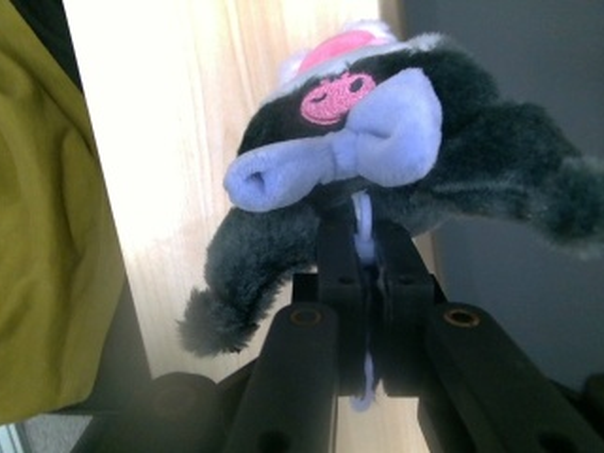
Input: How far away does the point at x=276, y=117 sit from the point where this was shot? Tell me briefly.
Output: The distance between the lens and the point at x=276, y=117 is 10.6cm.
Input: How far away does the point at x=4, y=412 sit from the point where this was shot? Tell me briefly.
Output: The distance between the lens and the point at x=4, y=412 is 33.6cm.
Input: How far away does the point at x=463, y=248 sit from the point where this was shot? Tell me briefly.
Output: The distance between the lens and the point at x=463, y=248 is 20.0cm.
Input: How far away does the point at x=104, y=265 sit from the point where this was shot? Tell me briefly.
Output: The distance between the lens and the point at x=104, y=265 is 30.1cm.
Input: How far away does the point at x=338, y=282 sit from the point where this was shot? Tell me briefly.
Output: The distance between the lens and the point at x=338, y=282 is 7.7cm.
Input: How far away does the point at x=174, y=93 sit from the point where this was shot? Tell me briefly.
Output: The distance between the lens and the point at x=174, y=93 is 20.9cm.
